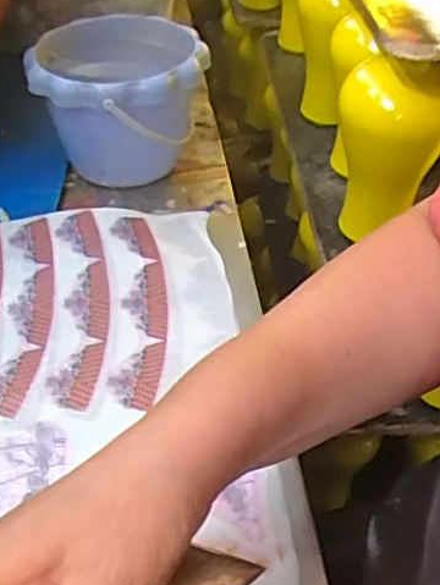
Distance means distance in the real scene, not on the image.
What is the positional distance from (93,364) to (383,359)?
8.80 inches

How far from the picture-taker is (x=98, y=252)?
0.57 m

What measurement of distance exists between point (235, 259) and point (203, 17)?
2067mm

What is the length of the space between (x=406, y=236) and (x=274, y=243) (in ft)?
2.73

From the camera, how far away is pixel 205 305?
1.762 ft

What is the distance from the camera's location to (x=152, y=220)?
621 mm

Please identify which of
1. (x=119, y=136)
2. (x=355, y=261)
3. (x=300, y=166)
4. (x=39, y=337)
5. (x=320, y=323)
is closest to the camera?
(x=320, y=323)

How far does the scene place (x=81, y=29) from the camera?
0.69 meters

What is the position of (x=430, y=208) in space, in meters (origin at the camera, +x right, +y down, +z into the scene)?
(0.115, -0.046, 0.387)

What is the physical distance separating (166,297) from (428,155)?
11.19 inches

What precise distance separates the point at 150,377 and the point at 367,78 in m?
0.35

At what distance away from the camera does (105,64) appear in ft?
2.29

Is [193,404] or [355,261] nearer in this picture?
[193,404]

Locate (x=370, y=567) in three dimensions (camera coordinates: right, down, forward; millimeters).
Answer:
(83, 153, 384)

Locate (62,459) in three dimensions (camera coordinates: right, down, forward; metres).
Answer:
(-0.098, 0.104, 0.421)

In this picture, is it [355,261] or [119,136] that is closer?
[355,261]

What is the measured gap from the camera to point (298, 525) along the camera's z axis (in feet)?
1.30

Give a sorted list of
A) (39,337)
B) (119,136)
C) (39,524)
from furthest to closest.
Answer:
(119,136)
(39,337)
(39,524)

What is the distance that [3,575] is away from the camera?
0.23m

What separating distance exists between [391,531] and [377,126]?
369mm

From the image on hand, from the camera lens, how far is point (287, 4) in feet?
3.77

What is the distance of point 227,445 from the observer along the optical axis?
0.901 ft

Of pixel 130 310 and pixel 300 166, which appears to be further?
pixel 300 166
